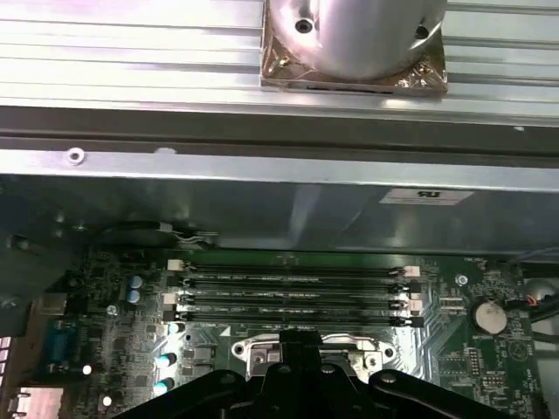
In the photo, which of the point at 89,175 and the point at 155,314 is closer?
the point at 89,175

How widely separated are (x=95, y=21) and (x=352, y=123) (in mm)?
304

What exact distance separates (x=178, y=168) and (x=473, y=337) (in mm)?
224

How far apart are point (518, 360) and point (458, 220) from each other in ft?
0.429

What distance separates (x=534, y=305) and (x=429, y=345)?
0.068m

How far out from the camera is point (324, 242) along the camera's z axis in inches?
8.30

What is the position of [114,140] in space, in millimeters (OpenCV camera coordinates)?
(-43, -19, 90)

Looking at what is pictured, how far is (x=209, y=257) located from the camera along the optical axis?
23.3 centimetres

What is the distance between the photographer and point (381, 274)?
230mm

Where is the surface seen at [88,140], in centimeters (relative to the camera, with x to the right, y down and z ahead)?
(-5.0, -1.9, 9.0)

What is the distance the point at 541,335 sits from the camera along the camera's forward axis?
23.9cm

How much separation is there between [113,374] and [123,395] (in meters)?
0.014

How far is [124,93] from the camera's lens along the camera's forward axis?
0.921 feet

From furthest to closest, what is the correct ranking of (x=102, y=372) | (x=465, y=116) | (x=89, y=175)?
(x=465, y=116) > (x=102, y=372) > (x=89, y=175)

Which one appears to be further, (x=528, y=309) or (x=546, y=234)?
(x=528, y=309)

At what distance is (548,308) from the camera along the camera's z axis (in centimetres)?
23.7

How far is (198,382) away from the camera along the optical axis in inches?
4.24

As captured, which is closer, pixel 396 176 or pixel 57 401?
pixel 396 176

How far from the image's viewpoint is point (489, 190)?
91 millimetres

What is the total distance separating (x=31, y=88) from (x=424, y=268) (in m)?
0.336

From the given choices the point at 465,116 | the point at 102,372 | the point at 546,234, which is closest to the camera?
the point at 546,234

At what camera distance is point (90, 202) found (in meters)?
0.155

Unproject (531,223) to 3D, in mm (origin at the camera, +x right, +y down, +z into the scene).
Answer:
(119, 5, 162)
